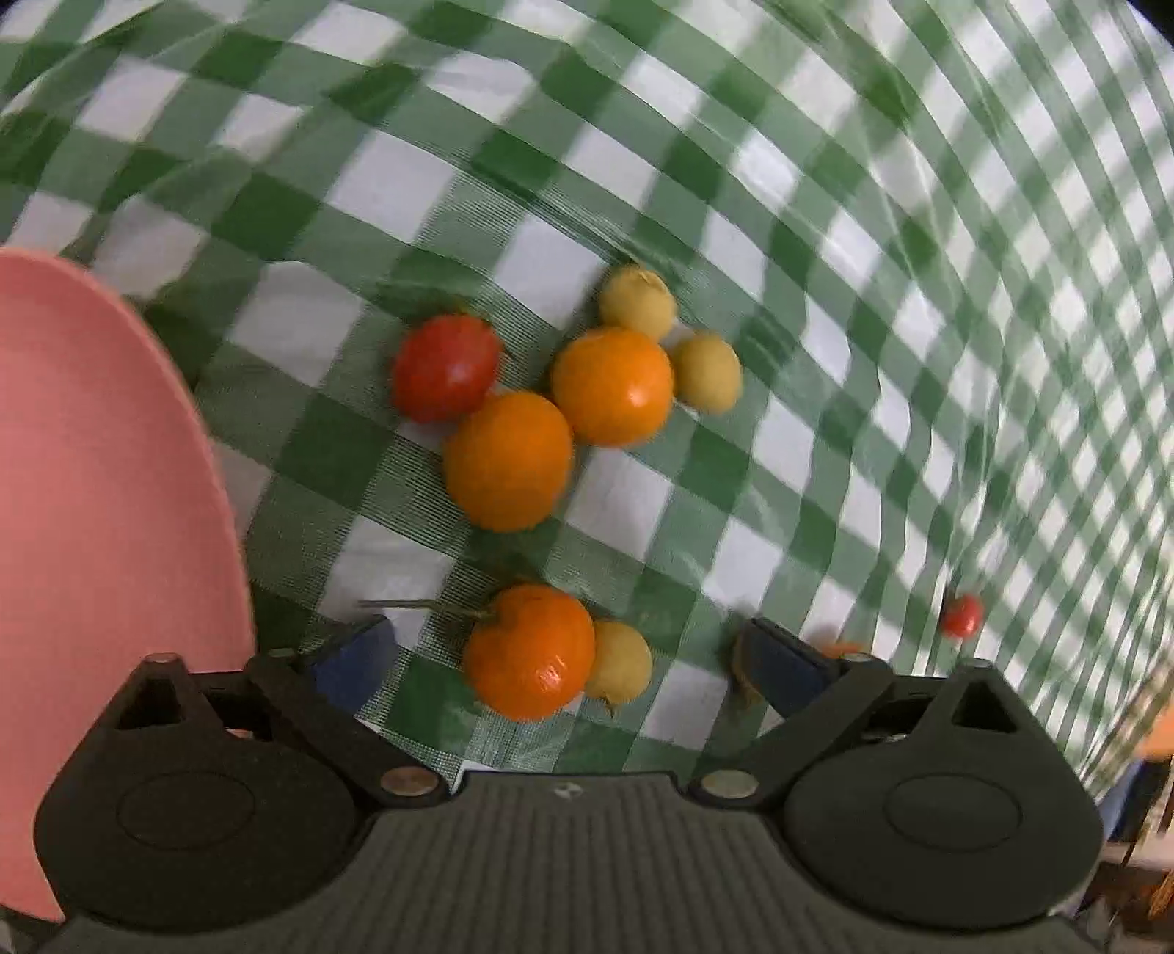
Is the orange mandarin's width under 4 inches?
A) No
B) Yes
B) Yes
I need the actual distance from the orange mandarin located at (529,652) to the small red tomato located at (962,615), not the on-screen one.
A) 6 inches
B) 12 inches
B) 12 inches
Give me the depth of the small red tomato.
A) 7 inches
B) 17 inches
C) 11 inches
C) 11 inches
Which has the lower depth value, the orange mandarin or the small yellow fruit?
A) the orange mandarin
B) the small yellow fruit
A) the orange mandarin
